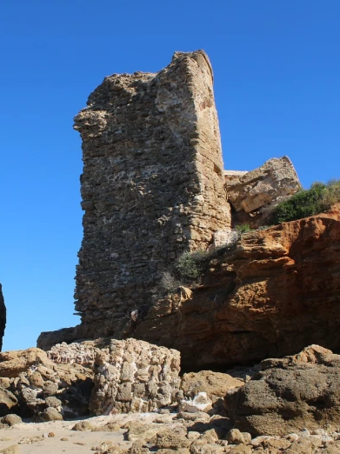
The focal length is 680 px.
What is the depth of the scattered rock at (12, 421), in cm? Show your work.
Opposite edges: (2, 423), (20, 416)
True span ≈ 25.1 cm
Span in pixels = sqrt((20 - 2)^2 + (423 - 416)^2) = 19 px
Distance = focal length * true span / span in pixels = 680 * 25.1 / 19 = 898.3 cm
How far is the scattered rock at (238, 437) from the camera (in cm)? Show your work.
Opposite edges: (225, 436), (251, 436)
True span ≈ 24.8 cm
Span in pixels = 251 - 225 = 26 px
Distance = focal length * true span / span in pixels = 680 * 24.8 / 26 = 648.6 cm
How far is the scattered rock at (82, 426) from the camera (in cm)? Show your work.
Opposite edges: (72, 427), (95, 426)
True span ≈ 29.3 cm
Span in pixels = sqrt((95 - 72)^2 + (427 - 426)^2) = 23 px
Distance = focal length * true span / span in pixels = 680 * 29.3 / 23 = 866.3 cm
